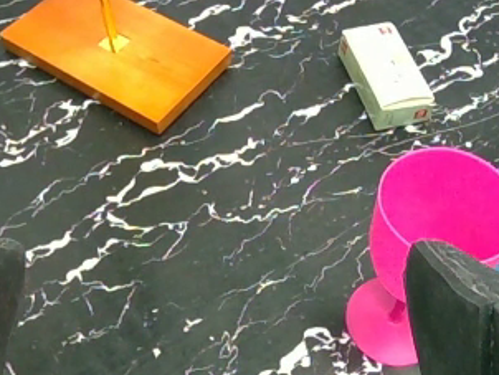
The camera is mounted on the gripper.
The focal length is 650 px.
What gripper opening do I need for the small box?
6.0cm

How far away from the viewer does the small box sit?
60.1cm

